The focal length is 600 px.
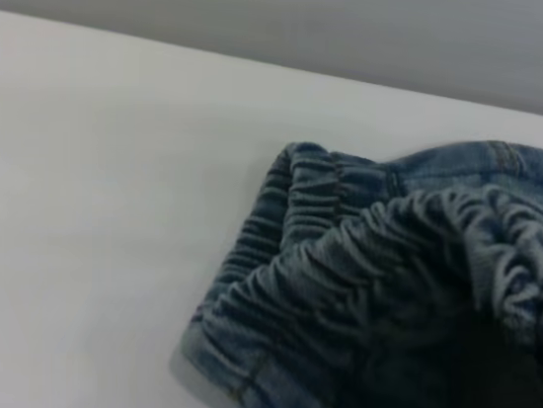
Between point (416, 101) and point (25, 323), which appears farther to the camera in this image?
point (416, 101)

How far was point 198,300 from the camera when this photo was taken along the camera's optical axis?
18.1cm

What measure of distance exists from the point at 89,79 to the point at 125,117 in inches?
0.87

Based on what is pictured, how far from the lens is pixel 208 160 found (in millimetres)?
218

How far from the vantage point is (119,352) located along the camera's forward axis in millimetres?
166

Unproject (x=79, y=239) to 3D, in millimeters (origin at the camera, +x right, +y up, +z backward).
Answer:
(-58, -11, -185)

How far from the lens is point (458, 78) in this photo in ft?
1.064

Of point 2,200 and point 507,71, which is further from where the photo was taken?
point 507,71

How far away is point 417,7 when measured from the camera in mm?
291

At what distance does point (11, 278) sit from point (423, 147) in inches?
6.39

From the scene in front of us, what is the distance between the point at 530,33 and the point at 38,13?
0.237m

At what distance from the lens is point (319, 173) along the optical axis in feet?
0.681

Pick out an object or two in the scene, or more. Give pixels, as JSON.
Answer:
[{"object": "gathered waistband", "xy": [361, 262]}]

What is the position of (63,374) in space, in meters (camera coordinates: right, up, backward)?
(-0.054, -0.045, -0.159)

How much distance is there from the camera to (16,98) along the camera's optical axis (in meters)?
0.214

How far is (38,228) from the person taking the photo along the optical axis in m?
0.185

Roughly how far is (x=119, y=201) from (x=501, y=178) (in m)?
0.144
